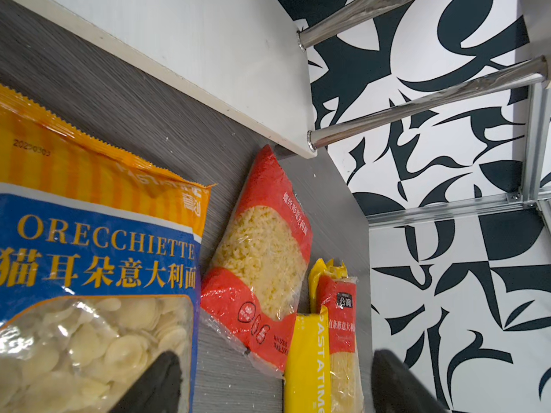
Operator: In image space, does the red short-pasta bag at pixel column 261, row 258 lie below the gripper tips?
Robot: No.
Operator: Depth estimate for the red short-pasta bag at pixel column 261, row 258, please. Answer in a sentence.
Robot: Judging by eye, the red short-pasta bag at pixel column 261, row 258 is 32.7 centimeters from the camera.
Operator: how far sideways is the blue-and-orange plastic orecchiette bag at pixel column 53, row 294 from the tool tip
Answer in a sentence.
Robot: The lateral offset of the blue-and-orange plastic orecchiette bag at pixel column 53, row 294 from the gripper fingertips is 10.7 centimeters left.
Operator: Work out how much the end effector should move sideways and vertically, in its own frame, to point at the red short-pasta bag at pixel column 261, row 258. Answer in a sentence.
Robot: In the gripper's own frame, pointing the fingers straight at the red short-pasta bag at pixel column 261, row 258 calls for a shift of 1.0 centimeters left and 11.2 centimeters down.
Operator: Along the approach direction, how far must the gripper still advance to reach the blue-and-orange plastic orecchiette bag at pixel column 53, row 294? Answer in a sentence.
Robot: In the pointing direction, the distance still to close between the jaws and the blue-and-orange plastic orecchiette bag at pixel column 53, row 294 is 4.7 centimeters.
